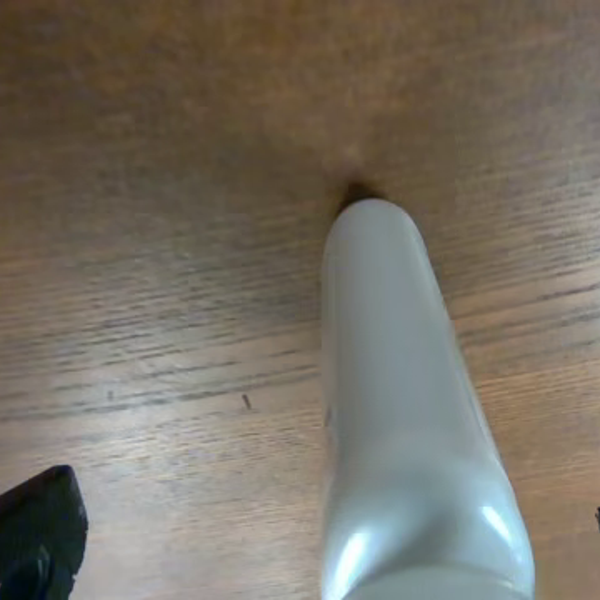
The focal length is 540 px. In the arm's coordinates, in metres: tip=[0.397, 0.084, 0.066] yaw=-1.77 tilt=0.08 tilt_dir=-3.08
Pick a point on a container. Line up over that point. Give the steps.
Container: at (424, 539)
Going straight down, the gripper lands at: (342, 283)
Offset right in the picture ~ 0.010 m
Offset up in the picture ~ 0.016 m, ignoring height (the point only appears below the landing spot because of the viewpoint)
Picture right, in the arm's axes = (cos(yaw), sin(yaw)) = (cos(-1.77), sin(-1.77)) = (-0.198, -0.980)
Picture up, in the arm's axes = (-sin(yaw), cos(yaw)) = (0.980, -0.198)
Move = offset right * picture right + offset up * picture up = 0.010 * (-0.198, -0.980) + 0.016 * (0.980, -0.198) = (0.014, -0.013) m
New position = tip + move = (0.397, 0.084) + (0.014, -0.013) = (0.411, 0.071) m
Length of the move = sqrt(0.014**2 + (-0.013)**2) = 0.019 m
Lined up before moving (within 0.02 m)? 0.019 < 0.02, so yes
